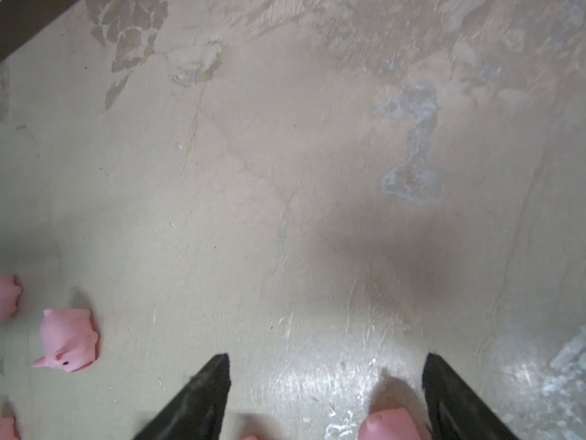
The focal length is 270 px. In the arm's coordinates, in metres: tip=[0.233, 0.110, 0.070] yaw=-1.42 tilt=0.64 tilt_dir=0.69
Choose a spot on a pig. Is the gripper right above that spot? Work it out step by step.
Pig: pixel (69, 336)
Spot straight below the gripper: (361, 326)
Error right in the image ≈ -0.217 m
Error up in the image ≈ -0.023 m
Image right, in the arm's axes = (cos(yaw), sin(yaw)) = (cos(-1.42), sin(-1.42)) = (0.150, -0.989)
Image up, in the arm's axes = (-sin(yaw), cos(yaw)) = (0.989, 0.150)
Move = error right × image right + error up × image up = -0.217 × (0.150, -0.989) + (-0.023) × (0.989, 0.150) = (-0.055, 0.211) m
Goal = tip + move = (0.233, 0.110) + (-0.055, 0.211) = (0.178, 0.321) m
Length of the move = √((-0.055)² + 0.211²) = 0.218 m
Lined up (within 0.02 m)? 0.218 ≥ 0.02, so no
